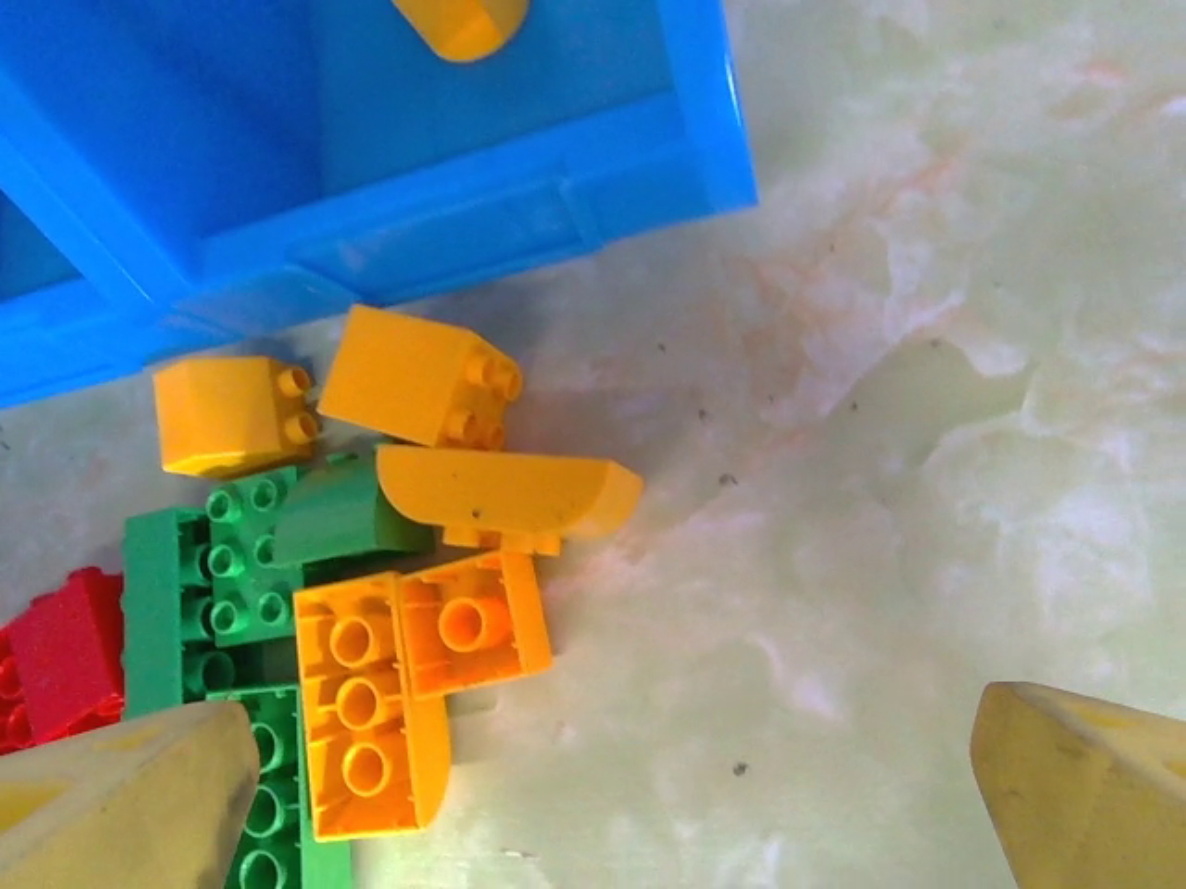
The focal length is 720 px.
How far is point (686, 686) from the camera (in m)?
0.184
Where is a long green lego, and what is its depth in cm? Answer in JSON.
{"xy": [336, 517], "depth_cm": 18.9}
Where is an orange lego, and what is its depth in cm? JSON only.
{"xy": [417, 380], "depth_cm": 18.7}
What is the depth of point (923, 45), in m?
0.195
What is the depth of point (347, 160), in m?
0.243
